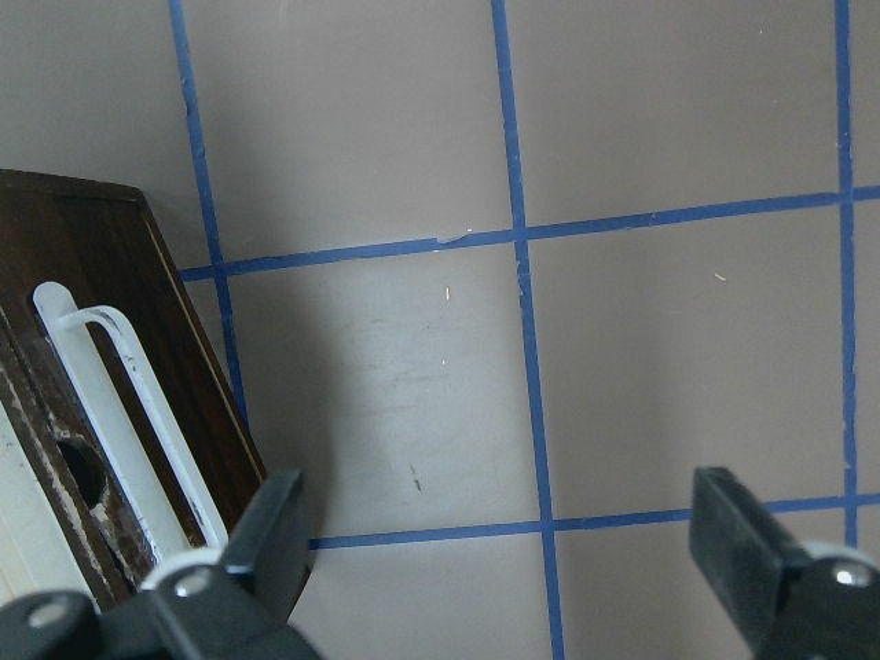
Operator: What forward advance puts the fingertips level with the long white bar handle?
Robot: 0.183 meters
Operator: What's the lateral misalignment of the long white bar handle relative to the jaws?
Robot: 0.222 meters to the left
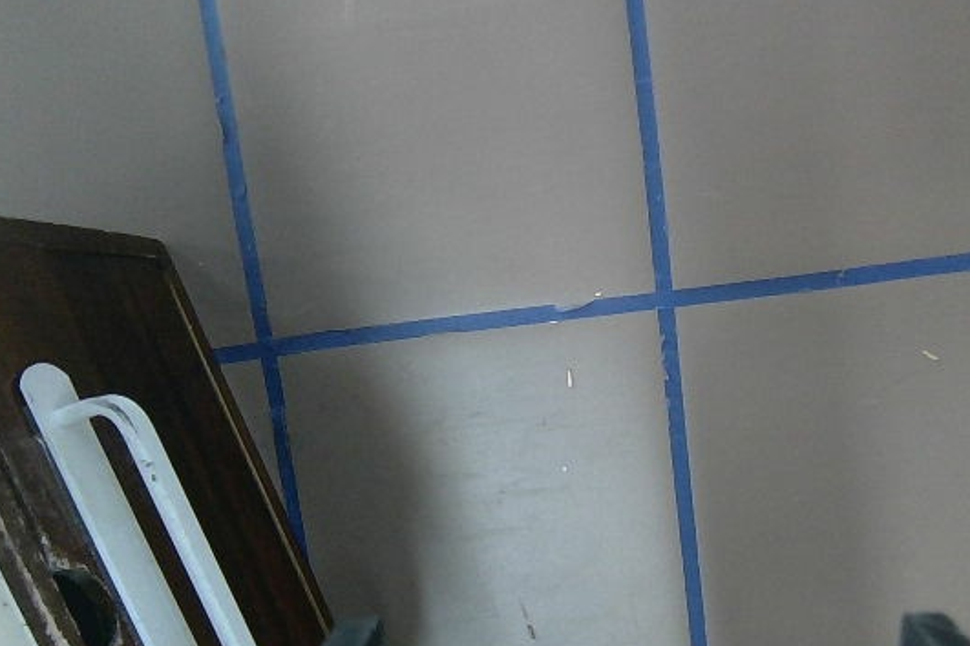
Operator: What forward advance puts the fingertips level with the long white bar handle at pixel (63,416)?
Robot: 0.184 meters
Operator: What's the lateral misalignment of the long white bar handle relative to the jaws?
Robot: 0.224 meters to the left
